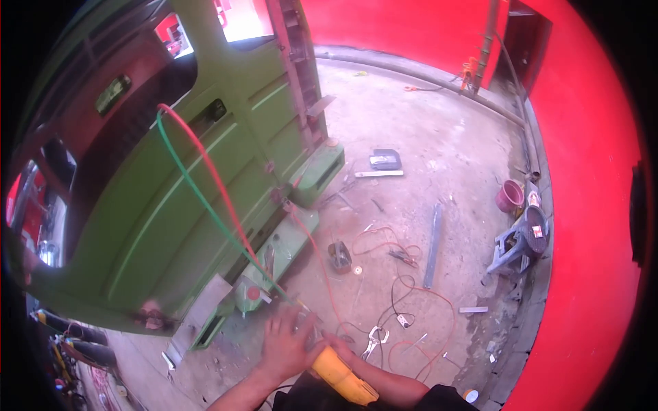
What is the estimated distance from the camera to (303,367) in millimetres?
301

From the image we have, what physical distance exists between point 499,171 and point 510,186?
0.539 meters

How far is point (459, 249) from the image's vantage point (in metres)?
1.408

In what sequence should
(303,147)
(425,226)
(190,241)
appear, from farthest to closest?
1. (425,226)
2. (303,147)
3. (190,241)

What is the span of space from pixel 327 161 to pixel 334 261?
659 millimetres

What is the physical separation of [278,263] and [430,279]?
3.497ft

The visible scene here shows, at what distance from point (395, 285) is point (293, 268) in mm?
757

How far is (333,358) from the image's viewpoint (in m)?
0.362

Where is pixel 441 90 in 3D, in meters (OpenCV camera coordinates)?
(1.706, -1.827, 2.347)

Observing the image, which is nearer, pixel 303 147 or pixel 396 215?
pixel 303 147

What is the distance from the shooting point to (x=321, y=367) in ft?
1.143

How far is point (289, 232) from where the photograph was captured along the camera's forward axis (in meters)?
1.268

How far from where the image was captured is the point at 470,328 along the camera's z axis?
1104mm

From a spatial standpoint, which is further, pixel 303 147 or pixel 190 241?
pixel 303 147

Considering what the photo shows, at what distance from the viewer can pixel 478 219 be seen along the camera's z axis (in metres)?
1.491

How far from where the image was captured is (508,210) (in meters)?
1.479

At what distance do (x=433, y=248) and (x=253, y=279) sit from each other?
1293 millimetres

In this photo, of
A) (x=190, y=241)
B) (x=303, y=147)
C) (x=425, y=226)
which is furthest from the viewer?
(x=425, y=226)

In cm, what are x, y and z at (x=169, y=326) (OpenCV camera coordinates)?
(-74.7, 53.4, 67.9)

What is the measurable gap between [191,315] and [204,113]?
899mm

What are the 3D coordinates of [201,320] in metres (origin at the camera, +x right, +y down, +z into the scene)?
(-0.582, 0.497, 0.762)

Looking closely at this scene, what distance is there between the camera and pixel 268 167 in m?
0.910
